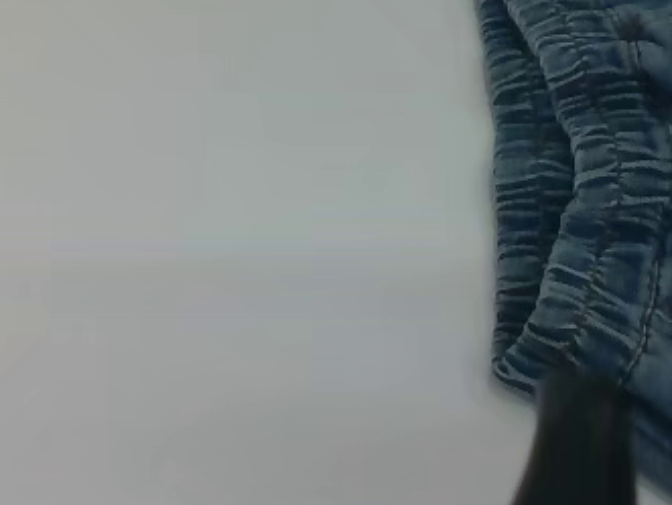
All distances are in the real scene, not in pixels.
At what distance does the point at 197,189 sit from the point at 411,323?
113 mm

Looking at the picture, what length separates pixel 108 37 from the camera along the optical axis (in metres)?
0.59

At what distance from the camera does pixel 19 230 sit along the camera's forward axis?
530 mm

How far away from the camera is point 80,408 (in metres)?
0.48

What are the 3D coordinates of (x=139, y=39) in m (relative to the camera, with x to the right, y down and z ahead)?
(-0.091, -0.100, 0.589)

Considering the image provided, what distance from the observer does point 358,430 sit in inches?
18.46

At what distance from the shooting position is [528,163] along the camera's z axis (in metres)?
0.52

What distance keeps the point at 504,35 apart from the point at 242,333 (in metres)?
0.19

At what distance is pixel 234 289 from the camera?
0.51 metres

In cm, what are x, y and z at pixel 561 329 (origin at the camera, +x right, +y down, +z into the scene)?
(8.6, 3.0, 47.2)

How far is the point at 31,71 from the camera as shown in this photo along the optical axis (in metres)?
0.58

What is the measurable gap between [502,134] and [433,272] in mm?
76

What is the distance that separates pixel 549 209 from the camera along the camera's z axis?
51.2cm

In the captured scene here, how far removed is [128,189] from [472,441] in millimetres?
185

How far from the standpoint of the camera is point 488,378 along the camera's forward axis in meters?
0.48

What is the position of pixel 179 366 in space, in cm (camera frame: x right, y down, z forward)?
(-5.9, 4.3, 48.9)

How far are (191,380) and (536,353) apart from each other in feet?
0.43

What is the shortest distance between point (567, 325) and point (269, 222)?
0.441 ft
